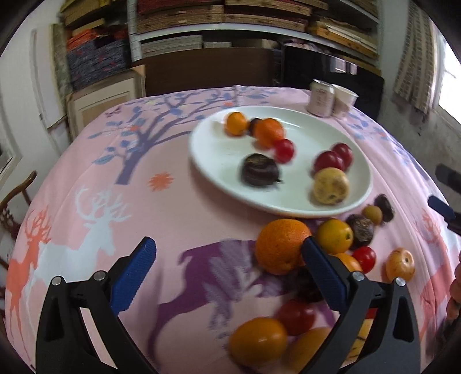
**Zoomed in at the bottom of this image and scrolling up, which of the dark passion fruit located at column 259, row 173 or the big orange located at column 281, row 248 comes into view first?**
The big orange.

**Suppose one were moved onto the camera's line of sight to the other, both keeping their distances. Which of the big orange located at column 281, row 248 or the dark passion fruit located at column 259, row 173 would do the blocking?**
The big orange.

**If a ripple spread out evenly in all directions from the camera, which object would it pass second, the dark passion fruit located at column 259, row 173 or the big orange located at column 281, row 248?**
The dark passion fruit.

